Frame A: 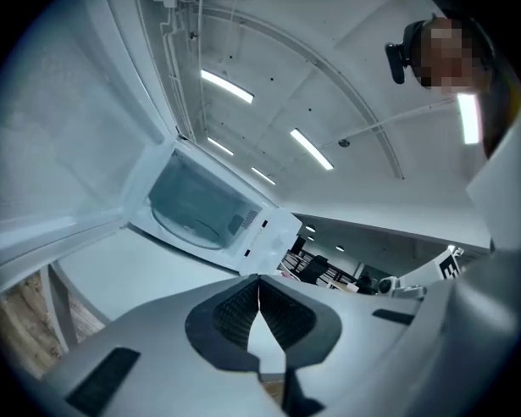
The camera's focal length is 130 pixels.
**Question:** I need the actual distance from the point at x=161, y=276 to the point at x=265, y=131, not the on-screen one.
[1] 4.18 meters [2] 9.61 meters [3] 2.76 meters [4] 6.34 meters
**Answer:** [1] 4.18 meters

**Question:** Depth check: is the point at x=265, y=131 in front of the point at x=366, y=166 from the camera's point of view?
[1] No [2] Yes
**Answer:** [1] No

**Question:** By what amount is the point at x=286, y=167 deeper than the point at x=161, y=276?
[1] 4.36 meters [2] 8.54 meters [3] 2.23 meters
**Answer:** [1] 4.36 meters

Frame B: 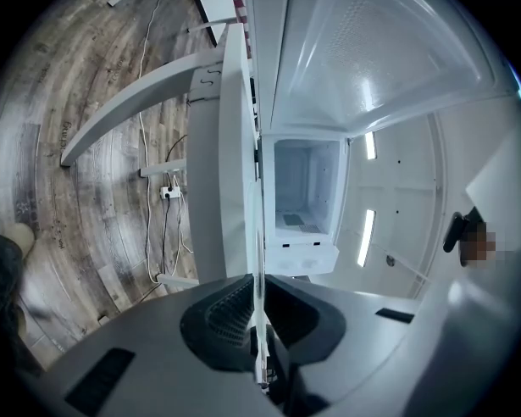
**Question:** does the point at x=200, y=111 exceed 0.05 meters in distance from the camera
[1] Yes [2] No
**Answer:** [1] Yes

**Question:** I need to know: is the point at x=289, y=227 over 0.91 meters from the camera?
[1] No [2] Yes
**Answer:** [1] No

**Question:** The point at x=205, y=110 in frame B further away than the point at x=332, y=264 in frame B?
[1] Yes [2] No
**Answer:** [2] No

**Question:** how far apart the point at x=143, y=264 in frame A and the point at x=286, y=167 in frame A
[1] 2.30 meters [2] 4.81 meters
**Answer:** [2] 4.81 meters

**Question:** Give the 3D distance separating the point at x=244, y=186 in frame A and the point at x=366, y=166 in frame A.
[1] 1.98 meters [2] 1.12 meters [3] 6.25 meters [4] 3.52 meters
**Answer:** [4] 3.52 meters

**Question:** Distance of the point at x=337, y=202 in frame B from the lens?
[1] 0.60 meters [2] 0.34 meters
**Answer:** [2] 0.34 meters

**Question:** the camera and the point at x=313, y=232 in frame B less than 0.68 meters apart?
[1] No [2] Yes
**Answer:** [2] Yes

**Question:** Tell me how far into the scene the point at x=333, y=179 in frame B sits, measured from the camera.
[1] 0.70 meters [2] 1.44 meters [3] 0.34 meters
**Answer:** [3] 0.34 meters

